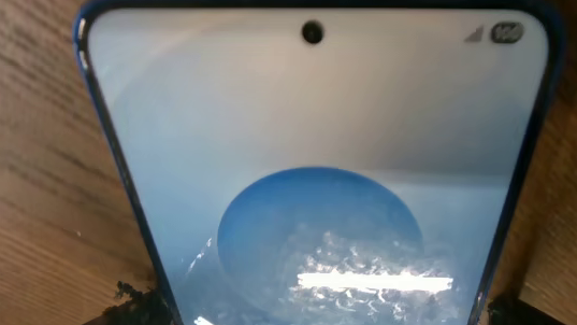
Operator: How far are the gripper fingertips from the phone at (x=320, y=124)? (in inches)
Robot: 2.2 in
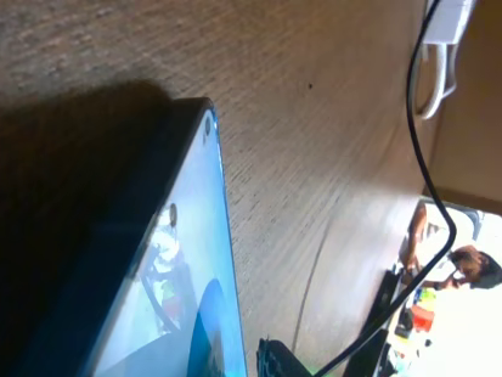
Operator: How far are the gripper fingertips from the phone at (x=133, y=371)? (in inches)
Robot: 1.5 in
